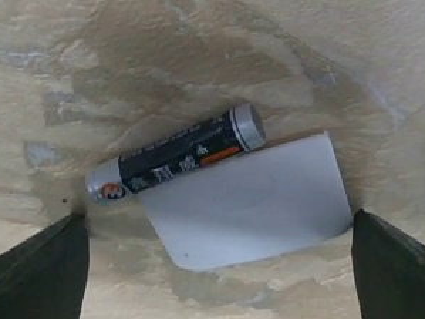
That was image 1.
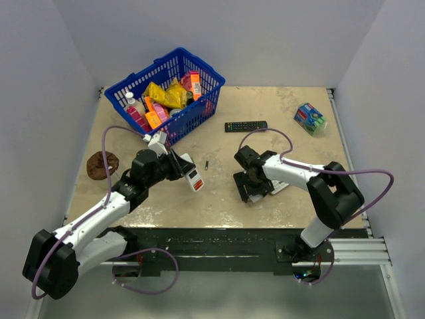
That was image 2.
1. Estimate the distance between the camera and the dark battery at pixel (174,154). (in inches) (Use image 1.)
5.0
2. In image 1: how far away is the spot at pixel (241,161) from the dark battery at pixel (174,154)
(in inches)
0.7
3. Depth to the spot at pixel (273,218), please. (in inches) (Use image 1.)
5.9
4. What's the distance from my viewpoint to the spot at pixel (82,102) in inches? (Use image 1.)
4.8
